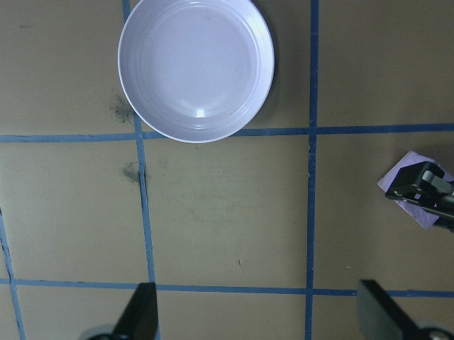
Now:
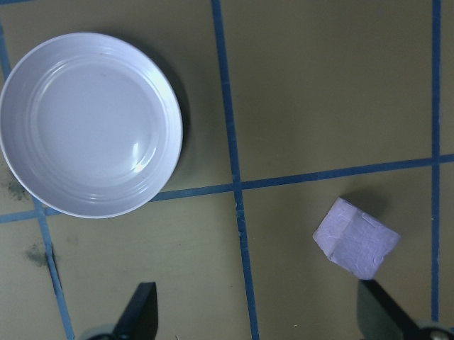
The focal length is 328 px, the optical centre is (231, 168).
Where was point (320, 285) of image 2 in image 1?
[377, 232]
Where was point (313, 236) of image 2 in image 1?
[379, 184]
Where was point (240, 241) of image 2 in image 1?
[308, 182]
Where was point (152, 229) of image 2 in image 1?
[231, 161]
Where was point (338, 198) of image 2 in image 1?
[410, 151]
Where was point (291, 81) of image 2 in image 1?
[377, 36]
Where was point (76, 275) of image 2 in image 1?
[161, 194]
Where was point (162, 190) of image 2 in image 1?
[245, 127]
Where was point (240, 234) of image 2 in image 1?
[310, 175]
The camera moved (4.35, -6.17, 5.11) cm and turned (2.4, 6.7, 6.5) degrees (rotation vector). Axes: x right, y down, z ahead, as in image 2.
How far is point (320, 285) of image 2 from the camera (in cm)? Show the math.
Same point in image 1: (377, 232)
Lens distortion: small
Corrected for the turn = (377, 232) rotated by (-2.4, -6.7, -6.5) degrees = (341, 229)
Disparity in y = 229 - 285 = -56 px
Pixels from centre = 229 - 168 = 61 px
Depth = (focal length * move down - pixels from centre * move ahead) / disparity = (328 * (-6.17) - 61 * 5.11) / (-56) = (-2023.76 - 311.71) / (-56) = -2335.47 / (-56) = 41.7 cm
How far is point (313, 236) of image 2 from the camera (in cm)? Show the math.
Same point in image 1: (379, 184)
Lens distortion: small
Corrected for the turn = (379, 184) rotated by (-2.4, -6.7, -6.5) degrees = (337, 183)
Disparity in y = 183 - 236 = -53 px
Pixels from centre = 183 - 168 = 15 px
Depth = (focal length * move down - pixels from centre * move ahead) / disparity = (328 * (-6.17) - 15 * 5.11) / (-53) = (-2023.76 - 76.65) / (-53) = -2100.41 / (-53) = 39.6 cm
